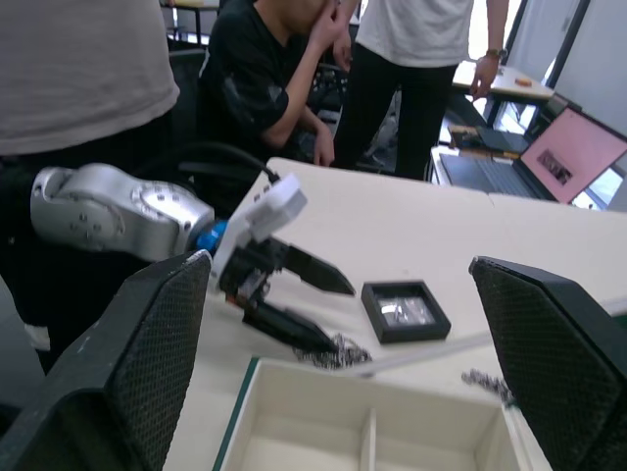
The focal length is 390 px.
> Find which of point column 374, row 282 and point column 434, row 176 lies farther from the camera.
1: point column 434, row 176 2: point column 374, row 282
1
> Which has more distance from the camera: point column 386, row 342 or point column 317, row 387?
1: point column 317, row 387 2: point column 386, row 342
2
> Checking: how far is point column 277, row 382 from my camera right now?
1: 0.15 m 2: 0.27 m 3: 0.04 m 4: 0.08 m
2
> distance camera point column 165, row 207
1: 0.30 m 2: 0.04 m 3: 0.08 m 4: 0.15 m
1
> How far into the scene is point column 379, row 419, counting from the camera?
1: 0.28 m 2: 0.16 m 3: 0.47 m
1
